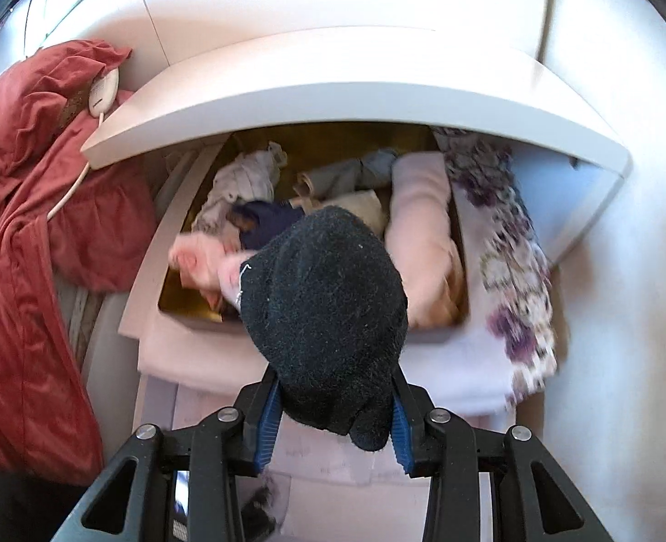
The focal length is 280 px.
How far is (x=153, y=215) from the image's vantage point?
1.184 feet

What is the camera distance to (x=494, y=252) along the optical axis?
0.286 m

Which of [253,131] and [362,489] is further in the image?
[253,131]

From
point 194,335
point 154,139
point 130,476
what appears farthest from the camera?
point 194,335

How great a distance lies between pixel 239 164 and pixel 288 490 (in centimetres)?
40.8

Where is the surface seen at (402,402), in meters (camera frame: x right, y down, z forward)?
(0.023, 0.043, 0.083)

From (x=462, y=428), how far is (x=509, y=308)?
0.735ft

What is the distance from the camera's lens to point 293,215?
0.824ft

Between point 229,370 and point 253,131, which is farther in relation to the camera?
point 253,131

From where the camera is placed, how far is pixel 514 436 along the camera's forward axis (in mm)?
57

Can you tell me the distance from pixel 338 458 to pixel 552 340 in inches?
11.01

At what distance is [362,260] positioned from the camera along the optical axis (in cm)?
8.4

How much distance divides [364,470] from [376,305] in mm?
287

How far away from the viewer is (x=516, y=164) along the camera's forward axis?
31.5 centimetres

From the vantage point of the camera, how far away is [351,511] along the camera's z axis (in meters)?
0.245

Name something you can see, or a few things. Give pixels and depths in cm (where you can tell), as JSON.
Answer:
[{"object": "white shelf", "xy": [335, 91]}, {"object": "red cloth", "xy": [19, 224]}, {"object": "brown box", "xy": [184, 306], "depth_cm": 27.4}]

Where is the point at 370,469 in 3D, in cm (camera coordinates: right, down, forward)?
(4.5, 23.2, 26.6)

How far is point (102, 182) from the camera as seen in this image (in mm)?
254
